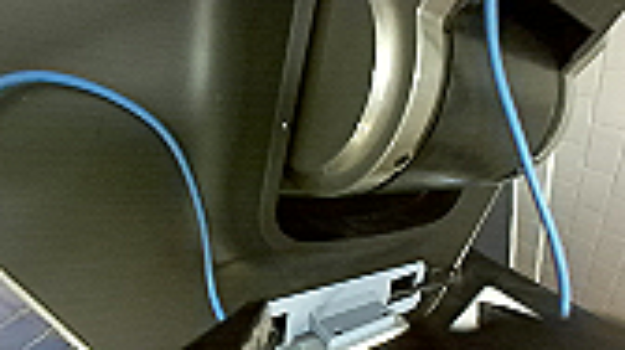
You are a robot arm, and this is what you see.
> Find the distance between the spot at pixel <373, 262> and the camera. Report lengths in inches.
11.6 inches
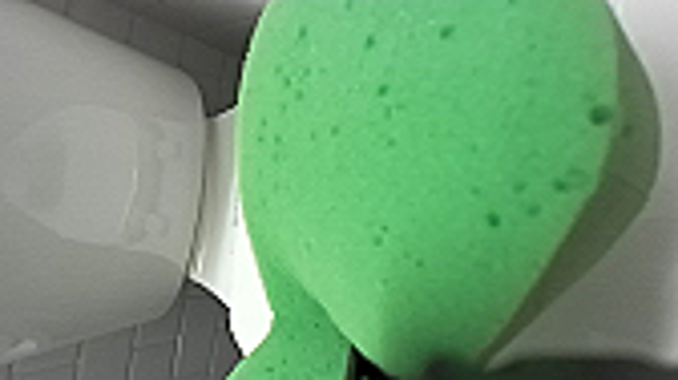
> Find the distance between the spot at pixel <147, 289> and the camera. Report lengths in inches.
17.2 inches
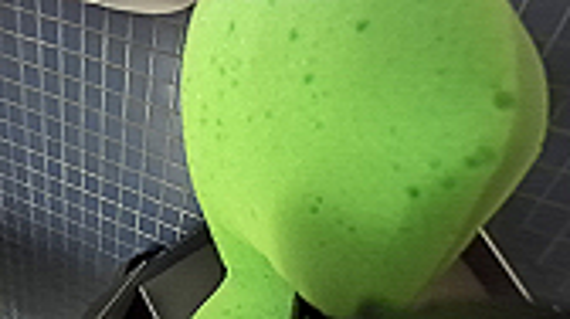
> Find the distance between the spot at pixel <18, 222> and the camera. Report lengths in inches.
31.4 inches
